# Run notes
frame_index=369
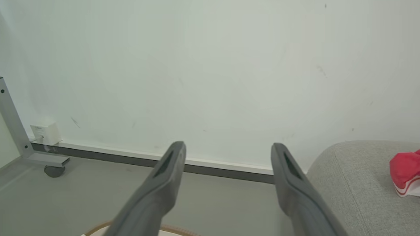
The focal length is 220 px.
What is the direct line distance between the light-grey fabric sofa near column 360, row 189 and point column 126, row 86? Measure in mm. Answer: 736
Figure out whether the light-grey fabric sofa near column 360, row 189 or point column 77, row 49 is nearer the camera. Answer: light-grey fabric sofa near column 360, row 189
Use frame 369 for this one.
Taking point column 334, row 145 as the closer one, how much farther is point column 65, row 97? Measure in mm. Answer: 434
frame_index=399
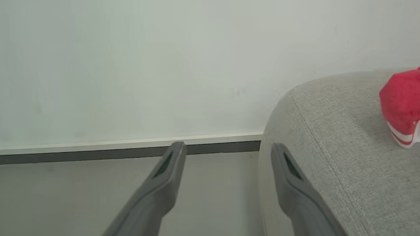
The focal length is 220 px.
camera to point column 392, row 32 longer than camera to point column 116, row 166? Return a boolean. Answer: False
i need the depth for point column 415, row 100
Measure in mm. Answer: 141
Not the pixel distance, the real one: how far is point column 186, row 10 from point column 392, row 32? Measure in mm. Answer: 469
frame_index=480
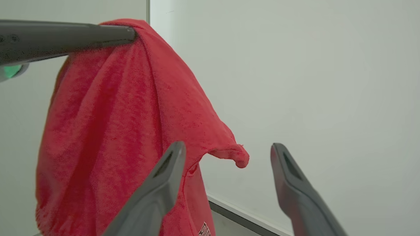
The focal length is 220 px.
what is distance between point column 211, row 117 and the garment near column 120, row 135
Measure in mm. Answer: 64
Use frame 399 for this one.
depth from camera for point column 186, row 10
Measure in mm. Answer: 482
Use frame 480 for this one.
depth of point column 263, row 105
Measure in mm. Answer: 749
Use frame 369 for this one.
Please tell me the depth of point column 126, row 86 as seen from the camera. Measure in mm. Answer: 783
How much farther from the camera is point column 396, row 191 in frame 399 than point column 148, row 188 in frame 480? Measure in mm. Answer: 52
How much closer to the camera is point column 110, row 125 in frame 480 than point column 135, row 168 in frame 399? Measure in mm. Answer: 503
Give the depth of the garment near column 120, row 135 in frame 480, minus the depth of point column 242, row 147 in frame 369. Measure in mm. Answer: -600
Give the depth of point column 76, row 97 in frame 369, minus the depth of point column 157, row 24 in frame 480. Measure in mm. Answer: -190
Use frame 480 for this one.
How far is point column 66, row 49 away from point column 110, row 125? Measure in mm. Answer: 54
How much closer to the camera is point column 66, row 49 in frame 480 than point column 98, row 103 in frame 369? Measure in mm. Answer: 699
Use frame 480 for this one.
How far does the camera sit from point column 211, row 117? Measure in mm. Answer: 157
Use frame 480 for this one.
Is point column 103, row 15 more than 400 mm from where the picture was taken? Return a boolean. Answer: True
